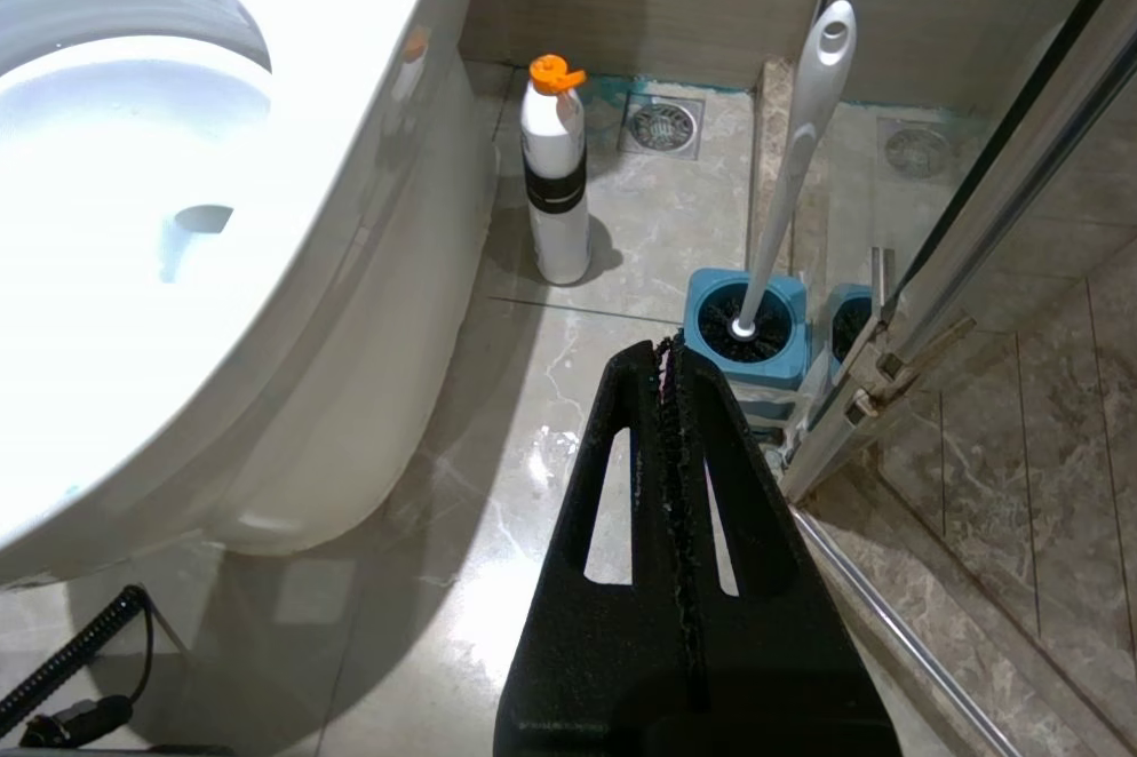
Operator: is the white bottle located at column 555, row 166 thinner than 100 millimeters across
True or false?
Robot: true
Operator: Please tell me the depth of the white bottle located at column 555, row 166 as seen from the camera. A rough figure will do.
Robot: I'd estimate 26 inches.
